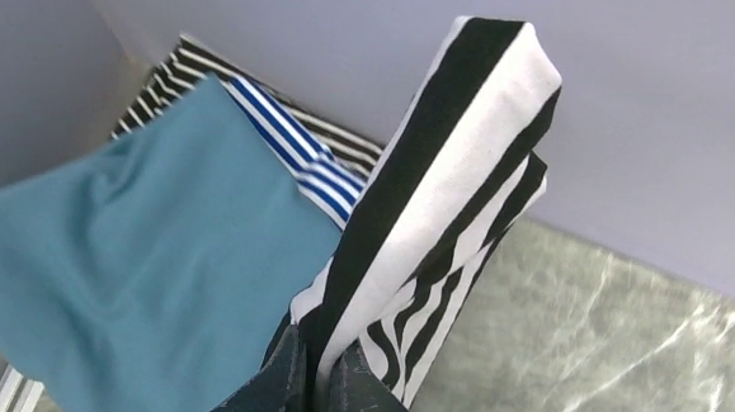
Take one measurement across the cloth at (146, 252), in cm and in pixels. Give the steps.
Real span: about 17.4 cm
Endpoints: (11, 363), (271, 152)
Span in pixels = sqrt((271 - 11)^2 + (363 - 152)^2) = 335 px
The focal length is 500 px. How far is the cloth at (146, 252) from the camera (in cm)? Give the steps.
Depth = focal length * real span / span in pixels = 500 * 17.4 / 335 = 26.0 cm
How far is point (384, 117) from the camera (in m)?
0.33
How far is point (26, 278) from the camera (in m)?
0.25
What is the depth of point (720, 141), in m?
0.23
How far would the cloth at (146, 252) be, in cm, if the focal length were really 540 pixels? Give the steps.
Depth = focal length * real span / span in pixels = 540 * 17.4 / 335 = 28.0 cm
